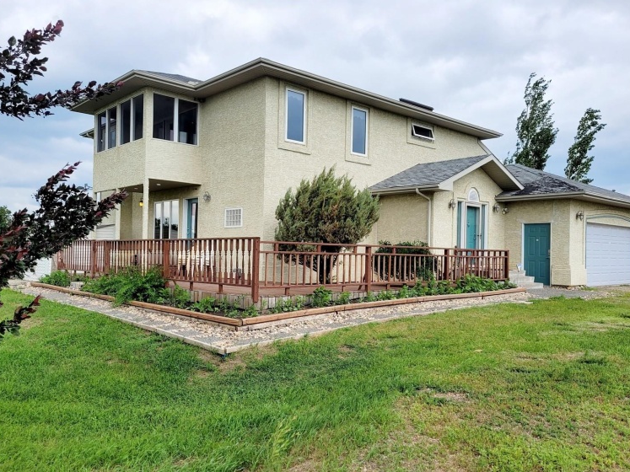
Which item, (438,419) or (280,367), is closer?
(438,419)

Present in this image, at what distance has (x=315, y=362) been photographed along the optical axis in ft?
18.2

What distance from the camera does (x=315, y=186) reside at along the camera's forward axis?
1074cm

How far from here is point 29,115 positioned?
3024 millimetres

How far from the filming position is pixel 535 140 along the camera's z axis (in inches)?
1097

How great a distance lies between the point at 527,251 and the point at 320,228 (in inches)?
349

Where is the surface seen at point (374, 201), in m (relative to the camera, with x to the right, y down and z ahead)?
(1.46, -0.83, 11.39)

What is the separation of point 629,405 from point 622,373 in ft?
2.89

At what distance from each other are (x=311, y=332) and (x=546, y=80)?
26.3 m

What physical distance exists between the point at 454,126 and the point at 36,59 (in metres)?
15.7

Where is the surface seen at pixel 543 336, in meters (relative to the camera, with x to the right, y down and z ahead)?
(3.25, 1.43, 6.68)

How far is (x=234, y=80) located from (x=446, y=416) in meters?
10.4

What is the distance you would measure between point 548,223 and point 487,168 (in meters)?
2.78

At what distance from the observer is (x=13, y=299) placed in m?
10.9

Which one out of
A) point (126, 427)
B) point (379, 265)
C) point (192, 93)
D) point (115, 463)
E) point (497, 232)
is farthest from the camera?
point (497, 232)

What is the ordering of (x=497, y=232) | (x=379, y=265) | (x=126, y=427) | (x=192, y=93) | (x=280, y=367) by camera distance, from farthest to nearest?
(x=497, y=232) > (x=192, y=93) > (x=379, y=265) > (x=280, y=367) > (x=126, y=427)

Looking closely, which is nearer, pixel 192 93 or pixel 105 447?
pixel 105 447

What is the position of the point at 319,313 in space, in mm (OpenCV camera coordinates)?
(74, 1362, 8229)

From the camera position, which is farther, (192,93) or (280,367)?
(192,93)

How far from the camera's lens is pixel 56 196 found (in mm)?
2936

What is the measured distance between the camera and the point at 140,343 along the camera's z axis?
21.4 ft

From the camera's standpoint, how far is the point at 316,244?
8666 mm

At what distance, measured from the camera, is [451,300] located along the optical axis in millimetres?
10942
